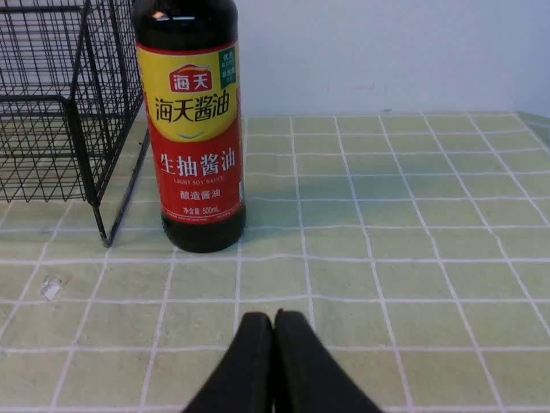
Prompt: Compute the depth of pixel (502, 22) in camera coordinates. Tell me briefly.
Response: Around 54.0 cm.

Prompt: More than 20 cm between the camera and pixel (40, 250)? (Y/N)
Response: Y

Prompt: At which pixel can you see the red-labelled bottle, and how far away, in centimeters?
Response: (196, 126), 32.0 cm

